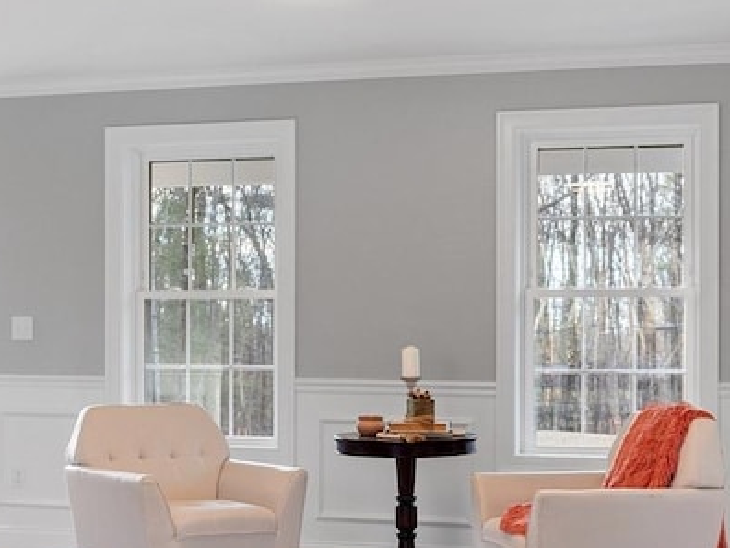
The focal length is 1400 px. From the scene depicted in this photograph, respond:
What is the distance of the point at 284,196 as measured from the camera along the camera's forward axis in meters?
6.78

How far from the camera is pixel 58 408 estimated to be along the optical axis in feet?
23.2

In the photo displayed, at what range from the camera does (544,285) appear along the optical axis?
6557 mm

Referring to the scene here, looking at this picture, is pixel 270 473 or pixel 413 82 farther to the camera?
pixel 413 82

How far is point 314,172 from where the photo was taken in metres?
6.74

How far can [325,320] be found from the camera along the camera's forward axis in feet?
22.0

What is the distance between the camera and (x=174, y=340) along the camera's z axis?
7067 millimetres

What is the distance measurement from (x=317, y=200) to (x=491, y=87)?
3.21 feet

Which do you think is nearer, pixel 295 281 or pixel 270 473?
pixel 270 473

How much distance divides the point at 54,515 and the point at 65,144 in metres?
1.89

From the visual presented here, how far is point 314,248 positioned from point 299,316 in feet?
1.10

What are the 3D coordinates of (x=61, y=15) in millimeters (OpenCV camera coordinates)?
(-1232, -1048, 5684)

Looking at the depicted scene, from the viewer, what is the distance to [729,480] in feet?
20.3

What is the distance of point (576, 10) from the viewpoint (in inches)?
221

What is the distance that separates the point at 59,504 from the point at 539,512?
316 cm

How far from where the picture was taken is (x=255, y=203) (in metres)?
6.96

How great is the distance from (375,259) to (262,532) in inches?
67.9

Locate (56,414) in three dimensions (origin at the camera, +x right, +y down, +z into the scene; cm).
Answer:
(-157, 71, 707)

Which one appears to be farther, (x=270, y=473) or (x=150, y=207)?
(x=150, y=207)

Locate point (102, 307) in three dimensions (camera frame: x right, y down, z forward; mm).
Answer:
(-1326, 167, 7025)

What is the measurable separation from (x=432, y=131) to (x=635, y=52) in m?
0.99
